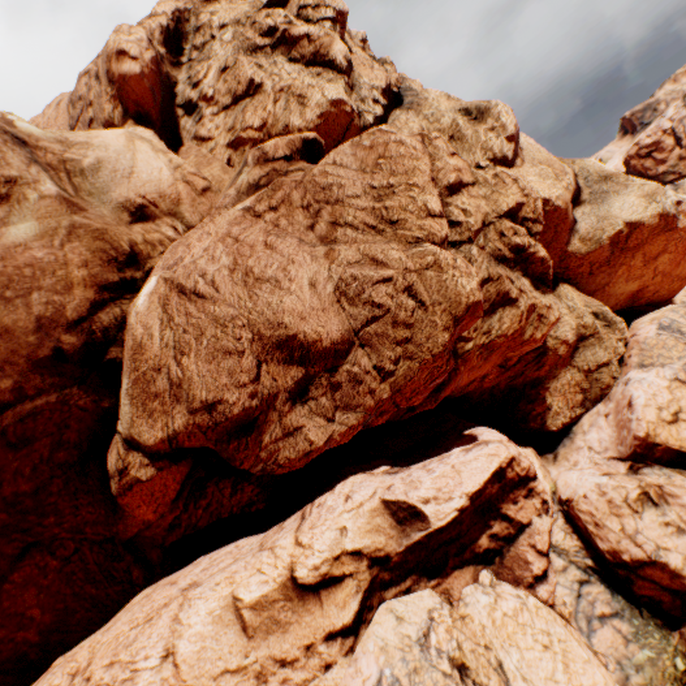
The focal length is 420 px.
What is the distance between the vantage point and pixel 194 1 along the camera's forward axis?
18.3 metres

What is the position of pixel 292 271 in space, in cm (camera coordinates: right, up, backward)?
(-131, 188, -1083)

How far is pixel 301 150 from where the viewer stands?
1439 centimetres

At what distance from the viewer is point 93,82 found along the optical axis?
653 inches

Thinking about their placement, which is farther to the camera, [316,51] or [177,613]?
[316,51]

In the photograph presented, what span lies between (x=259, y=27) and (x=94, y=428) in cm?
1641

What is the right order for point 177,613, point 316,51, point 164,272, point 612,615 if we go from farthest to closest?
point 316,51 → point 612,615 → point 164,272 → point 177,613

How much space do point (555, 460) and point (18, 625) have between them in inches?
693

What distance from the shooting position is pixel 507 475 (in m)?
12.6

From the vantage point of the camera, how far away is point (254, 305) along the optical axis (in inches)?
415

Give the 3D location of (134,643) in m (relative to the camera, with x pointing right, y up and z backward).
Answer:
(-4.53, -6.54, -9.43)

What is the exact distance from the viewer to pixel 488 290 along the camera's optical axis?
41.4ft

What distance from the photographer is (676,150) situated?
75.2m

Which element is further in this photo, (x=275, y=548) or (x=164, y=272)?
(x=164, y=272)

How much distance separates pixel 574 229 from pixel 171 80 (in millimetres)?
17234

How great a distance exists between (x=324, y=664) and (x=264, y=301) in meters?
8.58

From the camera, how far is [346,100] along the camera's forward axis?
15.9 meters

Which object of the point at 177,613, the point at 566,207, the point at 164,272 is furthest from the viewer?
the point at 566,207

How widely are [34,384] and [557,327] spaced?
1626 centimetres

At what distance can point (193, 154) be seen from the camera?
16731 millimetres

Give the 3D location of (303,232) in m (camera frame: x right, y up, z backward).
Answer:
(-1.09, 3.14, -11.70)

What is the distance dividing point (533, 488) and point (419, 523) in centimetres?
507
